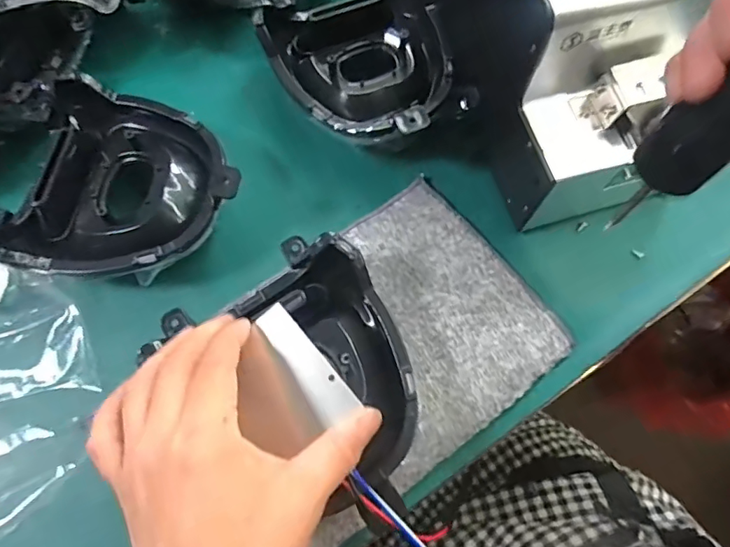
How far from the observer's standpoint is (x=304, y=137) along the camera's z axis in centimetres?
37.9

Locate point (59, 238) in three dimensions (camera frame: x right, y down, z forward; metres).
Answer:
(-0.198, -0.023, 0.330)

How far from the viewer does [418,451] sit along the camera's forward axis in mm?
294

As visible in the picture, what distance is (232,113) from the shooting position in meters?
0.386

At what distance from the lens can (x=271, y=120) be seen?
1.260ft

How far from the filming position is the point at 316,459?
21.6 cm

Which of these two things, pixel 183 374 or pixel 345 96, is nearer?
pixel 183 374

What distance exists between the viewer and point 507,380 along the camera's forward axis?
31.3cm

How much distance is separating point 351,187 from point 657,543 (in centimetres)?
34.2

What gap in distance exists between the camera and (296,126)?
38.1 centimetres

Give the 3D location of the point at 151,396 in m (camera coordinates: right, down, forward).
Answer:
(-0.092, 0.053, 0.221)

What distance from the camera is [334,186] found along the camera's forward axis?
366mm

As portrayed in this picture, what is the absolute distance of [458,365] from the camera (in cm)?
31.9

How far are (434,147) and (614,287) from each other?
161 millimetres

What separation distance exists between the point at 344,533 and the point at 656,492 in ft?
1.142

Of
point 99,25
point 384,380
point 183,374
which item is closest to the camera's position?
point 183,374

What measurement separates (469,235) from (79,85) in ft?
0.938

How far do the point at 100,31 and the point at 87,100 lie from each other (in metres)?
0.093

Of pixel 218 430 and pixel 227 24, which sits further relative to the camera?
pixel 227 24

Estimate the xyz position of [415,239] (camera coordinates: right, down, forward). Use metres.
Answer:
(0.035, -0.024, 0.343)

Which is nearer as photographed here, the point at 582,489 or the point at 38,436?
the point at 38,436

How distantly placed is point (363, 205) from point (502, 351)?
139 millimetres

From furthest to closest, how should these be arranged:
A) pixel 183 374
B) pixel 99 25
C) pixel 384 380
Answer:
pixel 99 25, pixel 384 380, pixel 183 374
